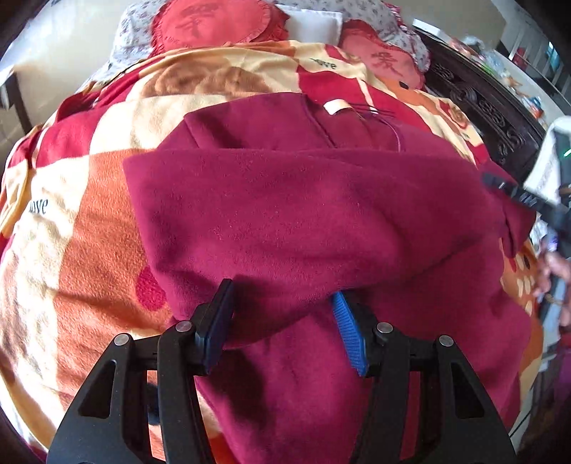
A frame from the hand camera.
* **pixel (142, 197) depth (from camera):** 12.2 centimetres
* **measured depth of pixel (327, 168):** 13.0 centimetres
* **distance the maroon garment seen at (303, 214) to pixel (310, 138):** 8.6 centimetres
* **point-to-point distance pixel (269, 211)–pixel (142, 197):** 8.5 centimetres
